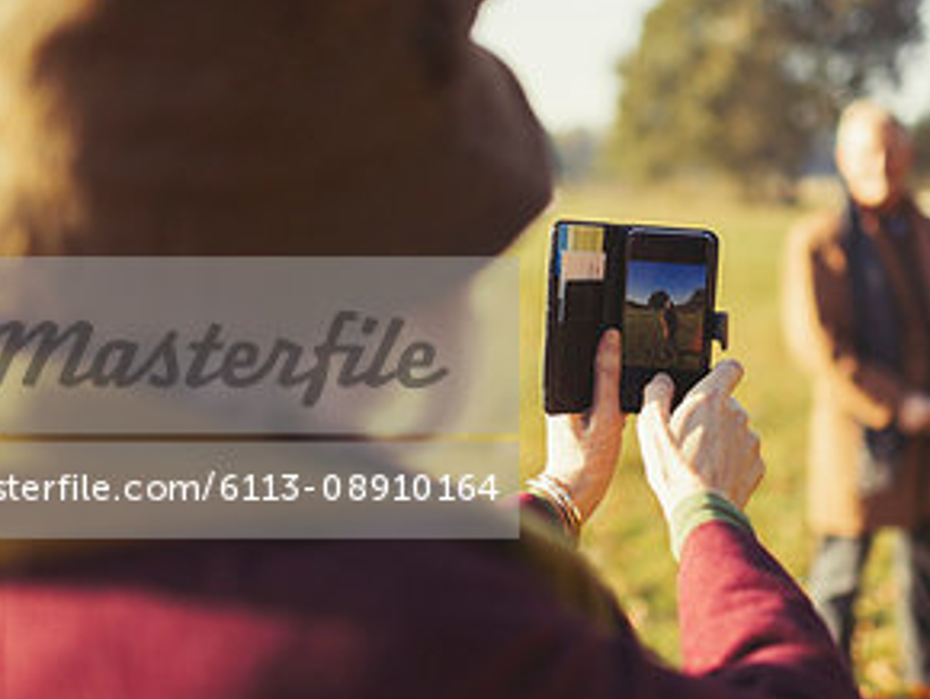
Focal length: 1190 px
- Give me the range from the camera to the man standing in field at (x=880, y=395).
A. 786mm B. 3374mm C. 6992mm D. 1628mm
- B.
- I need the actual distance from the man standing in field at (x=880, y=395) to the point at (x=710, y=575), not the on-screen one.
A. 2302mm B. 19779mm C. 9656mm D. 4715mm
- A.
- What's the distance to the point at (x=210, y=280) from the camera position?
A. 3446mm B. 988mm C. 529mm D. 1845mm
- B.
